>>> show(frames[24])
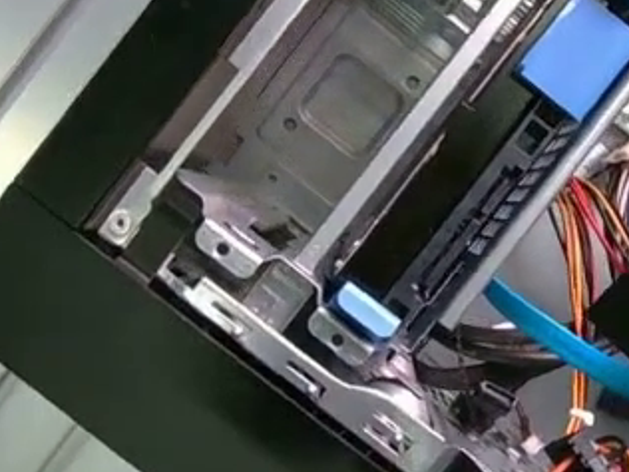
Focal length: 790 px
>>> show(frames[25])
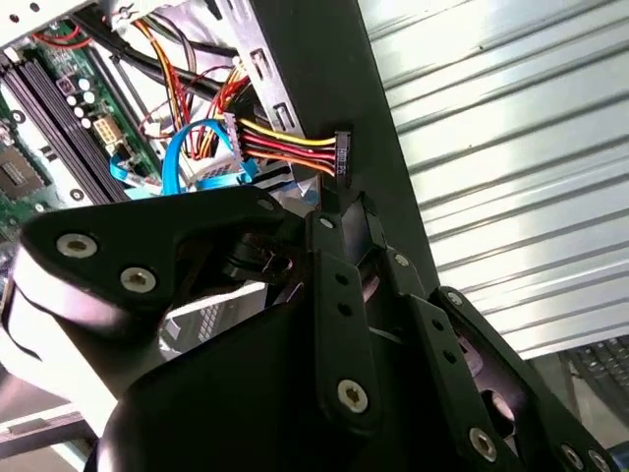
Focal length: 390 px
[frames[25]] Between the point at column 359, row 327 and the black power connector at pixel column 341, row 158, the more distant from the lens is the black power connector at pixel column 341, row 158.
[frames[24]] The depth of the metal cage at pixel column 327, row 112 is 346 mm.
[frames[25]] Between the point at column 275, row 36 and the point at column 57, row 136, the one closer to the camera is the point at column 275, row 36.
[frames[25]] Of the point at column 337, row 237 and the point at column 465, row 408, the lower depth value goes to the point at column 465, row 408.
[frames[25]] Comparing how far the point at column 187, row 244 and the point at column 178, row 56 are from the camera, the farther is the point at column 178, row 56.
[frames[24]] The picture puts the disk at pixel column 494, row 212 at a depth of 200 mm.
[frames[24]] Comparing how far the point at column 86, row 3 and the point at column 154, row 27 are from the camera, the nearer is the point at column 154, row 27.
